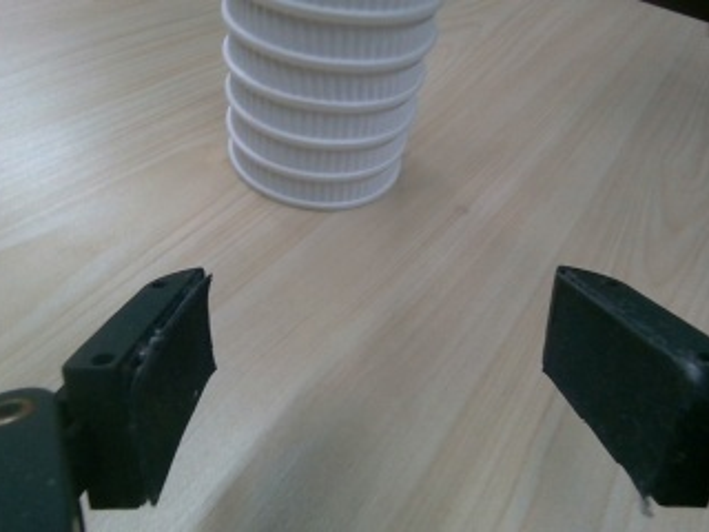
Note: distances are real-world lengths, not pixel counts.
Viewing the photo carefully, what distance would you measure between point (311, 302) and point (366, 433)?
0.049 metres

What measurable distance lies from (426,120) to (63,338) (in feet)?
0.653

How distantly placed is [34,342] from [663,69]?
16.45 inches

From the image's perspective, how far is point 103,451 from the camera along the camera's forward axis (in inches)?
2.58

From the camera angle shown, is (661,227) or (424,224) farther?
(661,227)

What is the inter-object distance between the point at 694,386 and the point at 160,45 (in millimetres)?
297

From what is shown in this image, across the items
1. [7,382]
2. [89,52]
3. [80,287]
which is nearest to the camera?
[7,382]

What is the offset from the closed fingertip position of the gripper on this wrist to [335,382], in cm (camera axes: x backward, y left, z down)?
(-3.6, 1.0, 2.9)

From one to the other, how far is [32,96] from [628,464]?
0.269m

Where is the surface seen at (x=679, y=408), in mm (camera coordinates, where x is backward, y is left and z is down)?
(-66, -43, 19)

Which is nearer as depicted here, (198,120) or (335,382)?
(335,382)

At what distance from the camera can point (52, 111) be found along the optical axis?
21.7cm

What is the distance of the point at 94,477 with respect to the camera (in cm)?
6.6

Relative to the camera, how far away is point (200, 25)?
29.6cm

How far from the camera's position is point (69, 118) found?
0.215 m

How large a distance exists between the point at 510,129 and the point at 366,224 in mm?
119

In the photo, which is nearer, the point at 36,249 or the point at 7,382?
the point at 7,382

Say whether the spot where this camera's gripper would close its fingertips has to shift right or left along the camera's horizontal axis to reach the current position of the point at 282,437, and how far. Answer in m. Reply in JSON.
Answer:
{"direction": "left", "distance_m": 0.025}

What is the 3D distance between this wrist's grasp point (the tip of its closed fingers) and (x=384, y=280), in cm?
6.7

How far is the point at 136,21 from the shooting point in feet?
0.945

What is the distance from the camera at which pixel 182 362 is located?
0.084 m

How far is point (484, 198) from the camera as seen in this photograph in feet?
0.728

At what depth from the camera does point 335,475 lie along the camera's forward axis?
0.131 meters

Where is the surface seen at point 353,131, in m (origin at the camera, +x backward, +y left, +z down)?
(-0.174, 0.001, -0.048)

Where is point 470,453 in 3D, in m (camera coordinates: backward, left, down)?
(-0.142, -0.034, 0.055)

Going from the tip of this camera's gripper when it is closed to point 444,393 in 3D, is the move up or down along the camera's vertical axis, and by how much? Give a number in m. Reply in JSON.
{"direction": "down", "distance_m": 0.033}

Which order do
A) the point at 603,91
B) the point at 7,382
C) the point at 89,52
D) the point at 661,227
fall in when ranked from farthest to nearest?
1. the point at 603,91
2. the point at 89,52
3. the point at 661,227
4. the point at 7,382
